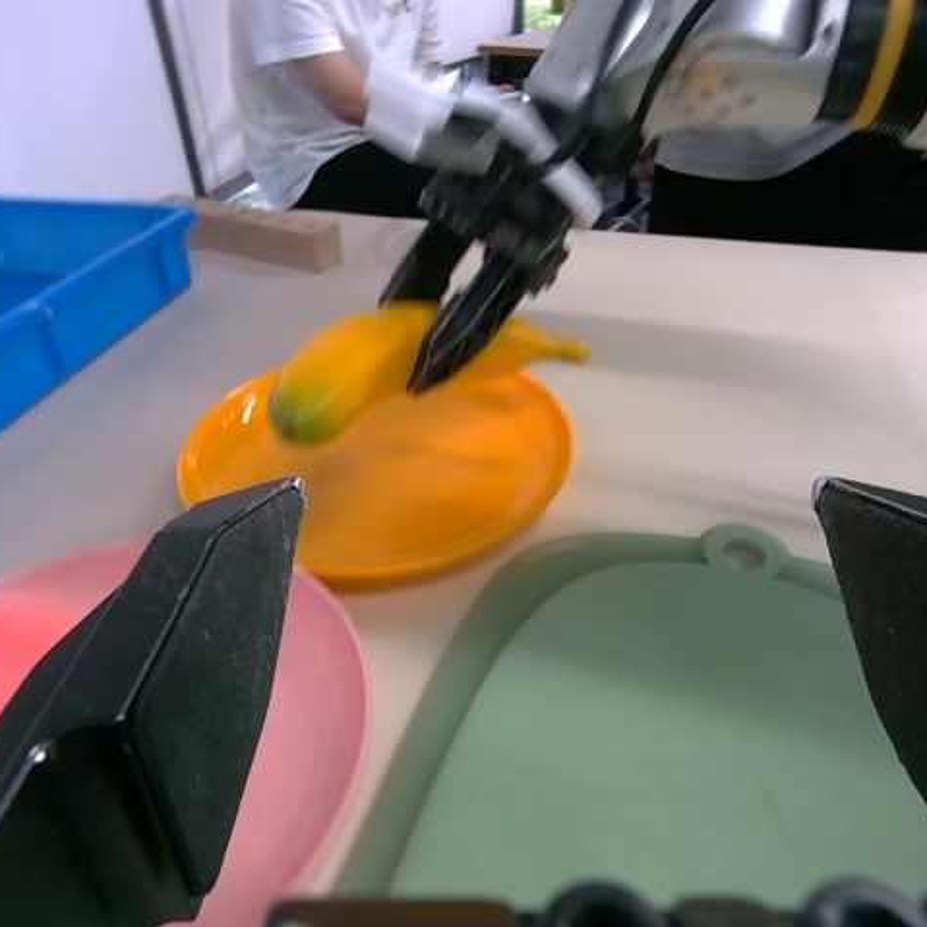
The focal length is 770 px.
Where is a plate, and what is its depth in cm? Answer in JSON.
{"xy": [446, 473], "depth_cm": 39.6}
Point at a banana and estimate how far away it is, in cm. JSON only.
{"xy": [355, 366], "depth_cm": 31.9}
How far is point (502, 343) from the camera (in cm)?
37.4
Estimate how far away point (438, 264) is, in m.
0.357
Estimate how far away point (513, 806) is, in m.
0.245
